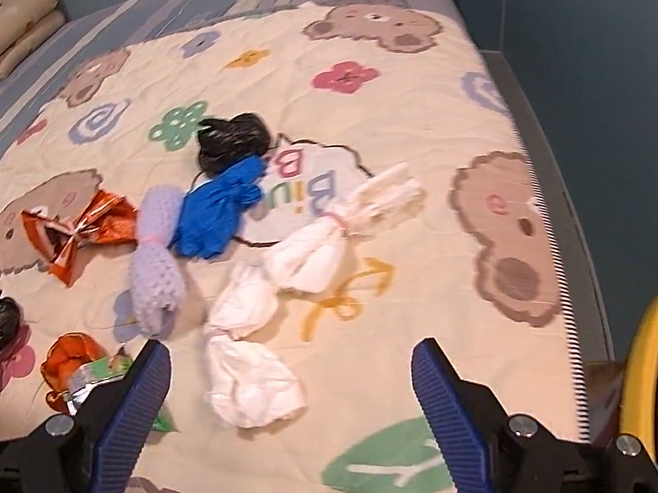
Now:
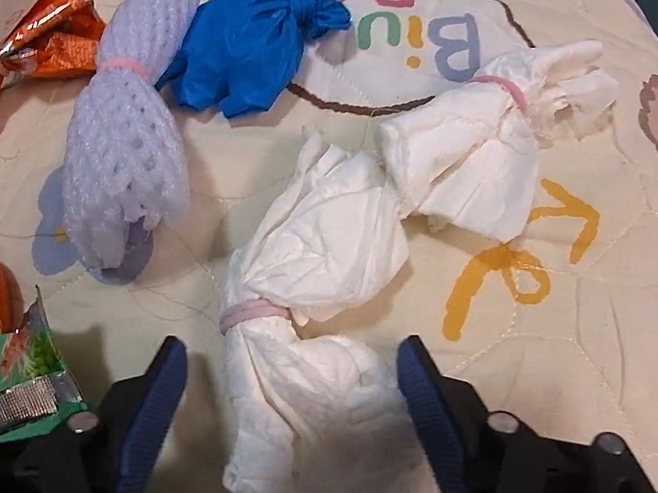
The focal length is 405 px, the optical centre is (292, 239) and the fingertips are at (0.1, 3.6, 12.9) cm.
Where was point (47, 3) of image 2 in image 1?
[99, 198]
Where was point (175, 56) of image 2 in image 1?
[175, 230]
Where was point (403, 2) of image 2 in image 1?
[295, 172]
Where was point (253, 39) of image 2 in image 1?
[211, 218]
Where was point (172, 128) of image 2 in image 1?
[176, 267]
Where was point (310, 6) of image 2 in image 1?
[239, 192]
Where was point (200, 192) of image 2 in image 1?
[194, 295]
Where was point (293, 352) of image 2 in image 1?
[230, 345]
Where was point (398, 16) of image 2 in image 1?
[290, 183]
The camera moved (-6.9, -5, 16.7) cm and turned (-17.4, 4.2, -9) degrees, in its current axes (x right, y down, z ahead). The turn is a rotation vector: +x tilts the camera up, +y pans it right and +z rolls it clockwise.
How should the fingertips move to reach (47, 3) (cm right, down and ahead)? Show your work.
In image 1: (99, 198)
Lens distortion: too large to triangulate
Depth ≈ 17.6 cm
Right of the camera ≈ -14.5 cm
Down from the camera ≈ -14.0 cm
From the fingertips = (right, down, depth) − fingertips = (-14.5, -14.0, 17.6) − (0.1, 3.6, 12.9) = (-14.6, -17.6, 4.7) cm
Between the fingers? no
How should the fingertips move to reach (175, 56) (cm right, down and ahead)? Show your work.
In image 1: (175, 230)
Lens distortion: too large to triangulate
Depth ≈ 16.9 cm
Right of the camera ≈ -5.5 cm
Down from the camera ≈ -8.5 cm
From the fingertips = (right, down, depth) − fingertips = (-5.5, -8.5, 16.9) − (0.1, 3.6, 12.9) = (-5.6, -12.1, 4.0) cm
Between the fingers? no
